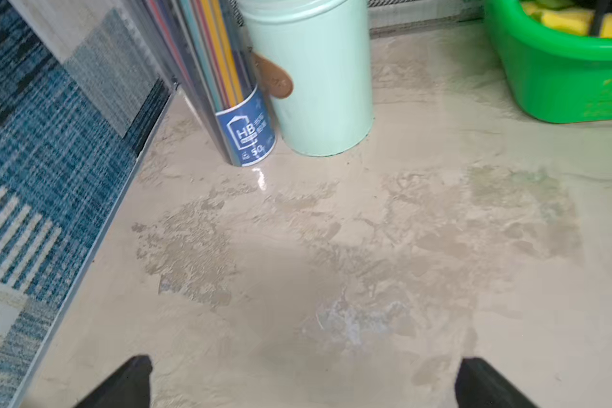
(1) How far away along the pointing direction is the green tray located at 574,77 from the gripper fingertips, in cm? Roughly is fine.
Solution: 19cm
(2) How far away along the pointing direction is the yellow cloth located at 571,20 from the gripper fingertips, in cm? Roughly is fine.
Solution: 19cm
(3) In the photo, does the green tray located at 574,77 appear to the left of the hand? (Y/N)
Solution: N
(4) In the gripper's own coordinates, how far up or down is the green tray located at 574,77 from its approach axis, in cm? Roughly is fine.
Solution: up 5cm
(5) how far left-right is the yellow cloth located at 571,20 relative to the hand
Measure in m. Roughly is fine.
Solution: right 0.18m
